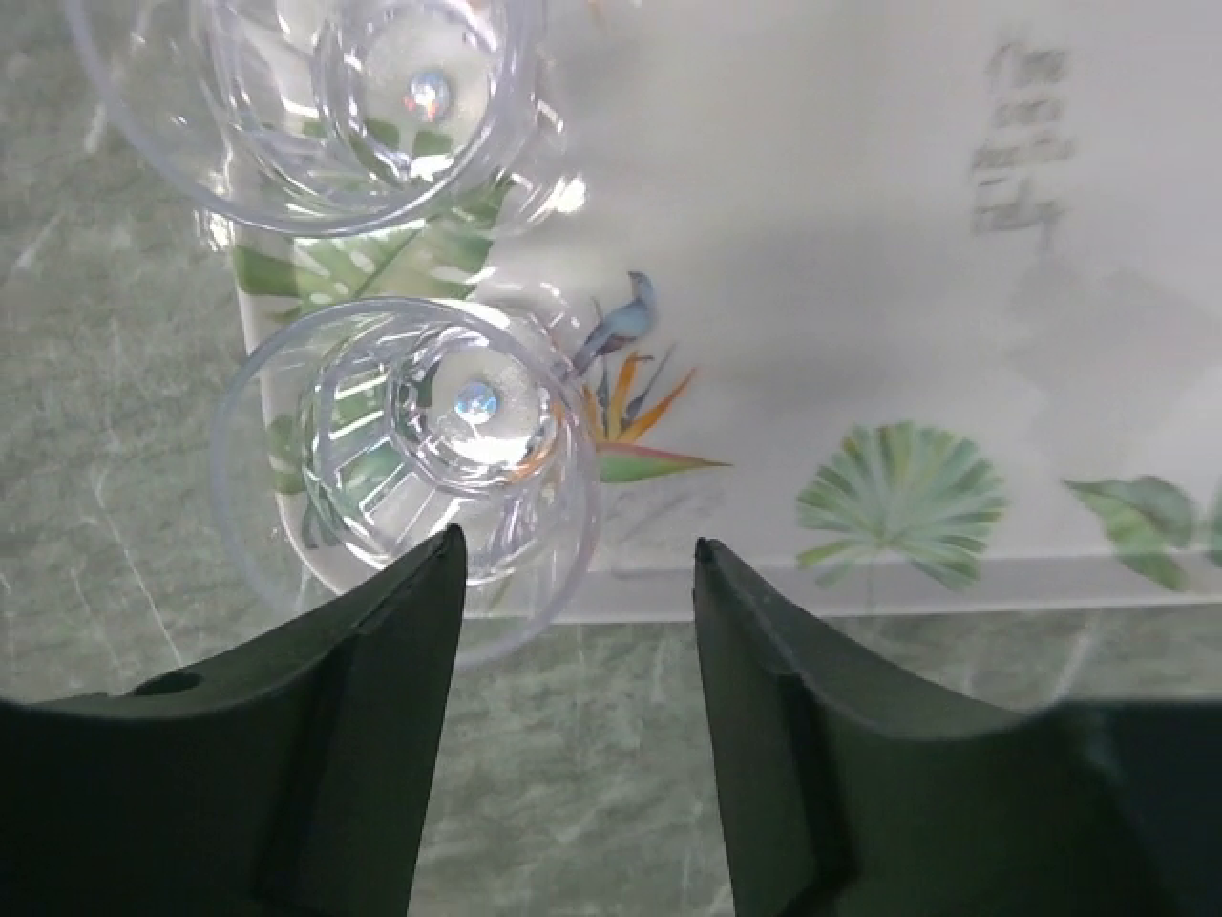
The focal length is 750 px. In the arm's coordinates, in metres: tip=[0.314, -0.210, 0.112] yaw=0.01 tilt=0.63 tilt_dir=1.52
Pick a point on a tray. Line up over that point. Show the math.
Tray: pixel (860, 287)
Spot straight below the gripper: (580, 441)
Error right in the picture ≈ 0.087 m
Error up in the picture ≈ 0.050 m
Picture right, in the arm's axes = (cos(yaw), sin(yaw)) = (cos(0.01), sin(0.01)) = (1.000, 0.010)
Picture up, in the arm's axes = (-sin(yaw), cos(yaw)) = (-0.010, 1.000)
Move = error right × picture right + error up × picture up = 0.087 × (1.000, 0.010) + 0.050 × (-0.010, 1.000) = (0.086, 0.051) m
Goal = tip + move = (0.314, -0.210) + (0.086, 0.051) = (0.400, -0.159) m
Length of the move = √(0.086² + 0.051²) = 0.100 m
Lined up before moving (within 0.02 m)? 0.100 ≥ 0.02, so no
